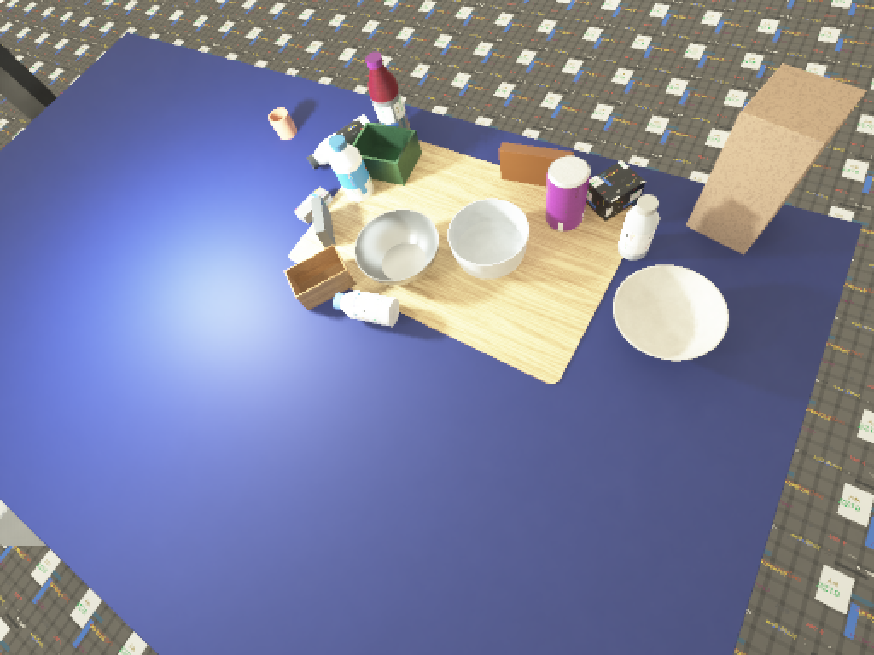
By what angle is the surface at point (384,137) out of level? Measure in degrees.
~89°
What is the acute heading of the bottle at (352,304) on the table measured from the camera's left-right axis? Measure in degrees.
~17°
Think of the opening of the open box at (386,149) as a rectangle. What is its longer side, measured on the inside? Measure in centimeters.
~10cm
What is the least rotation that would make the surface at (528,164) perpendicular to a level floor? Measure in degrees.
~0°
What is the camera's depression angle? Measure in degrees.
~63°
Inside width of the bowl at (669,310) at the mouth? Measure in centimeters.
~15cm
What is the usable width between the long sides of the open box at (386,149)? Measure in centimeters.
~8cm
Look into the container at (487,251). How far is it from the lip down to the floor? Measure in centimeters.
~5cm
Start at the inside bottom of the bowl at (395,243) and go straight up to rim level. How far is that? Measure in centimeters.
~6cm
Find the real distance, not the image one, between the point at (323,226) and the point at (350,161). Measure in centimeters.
~13cm
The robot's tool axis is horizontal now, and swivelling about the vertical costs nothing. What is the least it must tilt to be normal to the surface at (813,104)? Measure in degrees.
~90°
